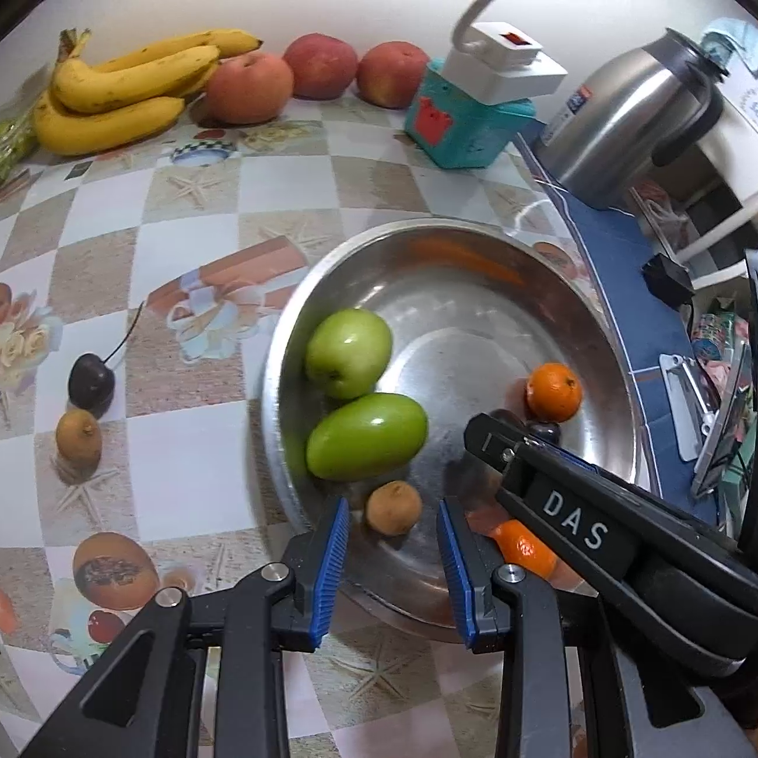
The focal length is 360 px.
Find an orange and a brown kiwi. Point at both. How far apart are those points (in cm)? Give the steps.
Orange: at (552, 388), depth ≈ 19.5 cm
Brown kiwi: at (393, 506), depth ≈ 15.6 cm
Difference across the image ≈ 10.9 cm
Depth difference = 19.5 - 15.6 = 3.9 cm
Distance = √(difference across the image² + depth difference²) = √(10.9² + 3.9²) = 11.6 cm
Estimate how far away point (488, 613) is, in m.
0.066
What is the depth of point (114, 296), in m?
0.154
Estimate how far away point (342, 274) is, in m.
0.171
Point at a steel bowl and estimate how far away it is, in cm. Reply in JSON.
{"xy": [474, 311], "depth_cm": 22.2}
